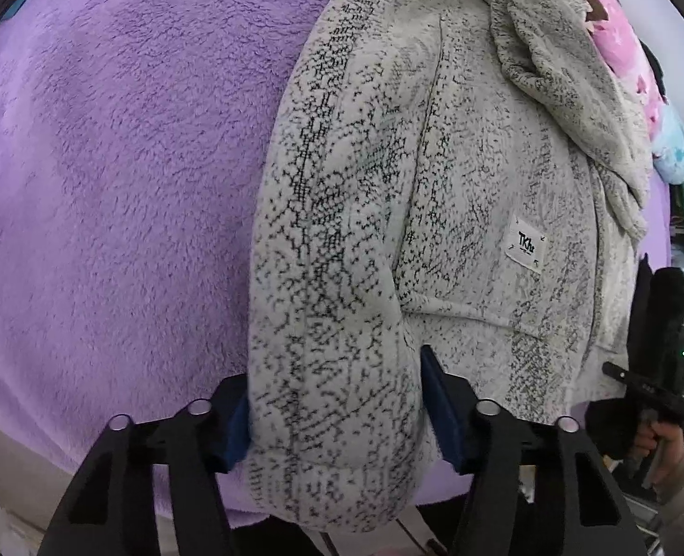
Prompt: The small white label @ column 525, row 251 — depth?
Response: approximately 6.1 inches

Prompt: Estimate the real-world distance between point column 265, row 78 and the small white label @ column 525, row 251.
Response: approximately 6.7 inches

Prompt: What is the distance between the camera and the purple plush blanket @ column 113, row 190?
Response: approximately 3.1 inches

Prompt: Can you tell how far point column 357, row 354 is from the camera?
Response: approximately 3.6 inches

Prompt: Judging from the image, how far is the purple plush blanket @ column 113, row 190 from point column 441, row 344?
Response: approximately 6.2 inches

